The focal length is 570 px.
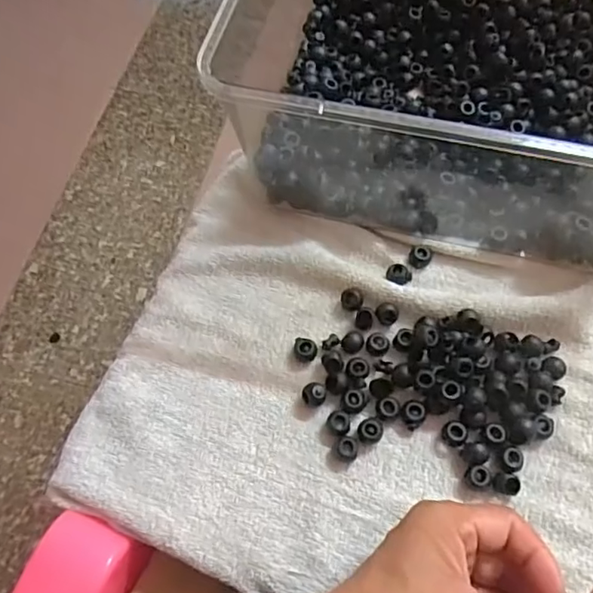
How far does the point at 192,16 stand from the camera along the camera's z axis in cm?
130.8

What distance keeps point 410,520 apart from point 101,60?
4.895ft

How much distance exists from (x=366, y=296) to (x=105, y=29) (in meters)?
1.372

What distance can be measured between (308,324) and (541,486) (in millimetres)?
177

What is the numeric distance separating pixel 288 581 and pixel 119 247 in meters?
0.792

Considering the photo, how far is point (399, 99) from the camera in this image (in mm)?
465

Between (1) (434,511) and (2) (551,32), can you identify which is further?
(2) (551,32)

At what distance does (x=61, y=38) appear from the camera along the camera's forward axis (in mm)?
1433

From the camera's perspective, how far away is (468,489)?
1.136ft

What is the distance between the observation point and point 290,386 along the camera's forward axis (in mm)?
375

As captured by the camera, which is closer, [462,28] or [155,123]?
[462,28]

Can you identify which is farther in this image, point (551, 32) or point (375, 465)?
point (551, 32)

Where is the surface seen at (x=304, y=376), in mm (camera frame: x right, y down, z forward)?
(5, 53, 378)

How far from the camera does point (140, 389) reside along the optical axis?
37.7cm

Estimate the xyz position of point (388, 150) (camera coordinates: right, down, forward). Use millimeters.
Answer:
(68, -108, 422)

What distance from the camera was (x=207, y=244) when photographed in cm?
42.1

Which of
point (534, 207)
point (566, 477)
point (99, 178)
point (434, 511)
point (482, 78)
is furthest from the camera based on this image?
point (99, 178)

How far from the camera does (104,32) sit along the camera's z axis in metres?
1.455

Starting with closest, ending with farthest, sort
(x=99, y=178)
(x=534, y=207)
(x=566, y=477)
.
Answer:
(x=566, y=477) → (x=534, y=207) → (x=99, y=178)

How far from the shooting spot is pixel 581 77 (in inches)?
18.00

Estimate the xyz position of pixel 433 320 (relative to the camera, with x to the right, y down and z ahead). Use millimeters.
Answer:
(92, 16, 383)

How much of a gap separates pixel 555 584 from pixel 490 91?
350 mm

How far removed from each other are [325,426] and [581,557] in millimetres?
164
